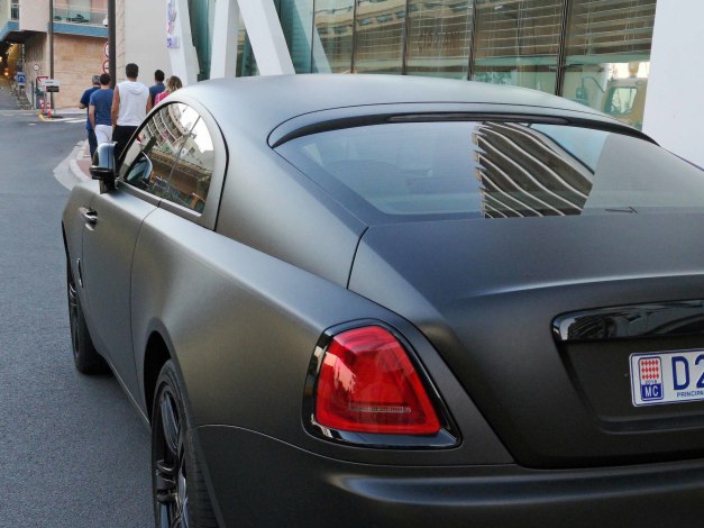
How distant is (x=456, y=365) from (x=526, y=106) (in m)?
1.68

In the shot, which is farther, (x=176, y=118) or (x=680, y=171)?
(x=176, y=118)

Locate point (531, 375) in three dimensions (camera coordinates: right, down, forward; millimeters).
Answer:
(395, 246, 2434)

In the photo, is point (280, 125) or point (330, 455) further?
point (280, 125)

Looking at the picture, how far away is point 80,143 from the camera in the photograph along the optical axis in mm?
31292

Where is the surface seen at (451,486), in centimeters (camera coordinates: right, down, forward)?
(22, 48, 240)

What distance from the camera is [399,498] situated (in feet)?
7.84

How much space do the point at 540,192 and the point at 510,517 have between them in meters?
1.08

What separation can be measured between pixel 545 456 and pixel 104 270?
9.04 ft

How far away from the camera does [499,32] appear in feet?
36.6

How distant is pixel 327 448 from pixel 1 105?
68716 millimetres

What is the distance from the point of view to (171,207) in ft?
13.0

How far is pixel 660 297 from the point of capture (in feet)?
8.26

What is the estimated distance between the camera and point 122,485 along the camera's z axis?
4.57 metres

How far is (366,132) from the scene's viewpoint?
3.48 metres

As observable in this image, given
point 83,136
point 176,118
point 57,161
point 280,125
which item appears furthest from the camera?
point 83,136

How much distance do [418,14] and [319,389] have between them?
11.4 meters

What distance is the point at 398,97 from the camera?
3.78 meters

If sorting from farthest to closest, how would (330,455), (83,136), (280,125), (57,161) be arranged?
(83,136) → (57,161) → (280,125) → (330,455)

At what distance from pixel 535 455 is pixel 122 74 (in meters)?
45.0

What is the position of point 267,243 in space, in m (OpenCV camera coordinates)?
(-0.22, -0.05, 3.06)

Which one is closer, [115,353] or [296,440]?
[296,440]

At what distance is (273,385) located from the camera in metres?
2.70
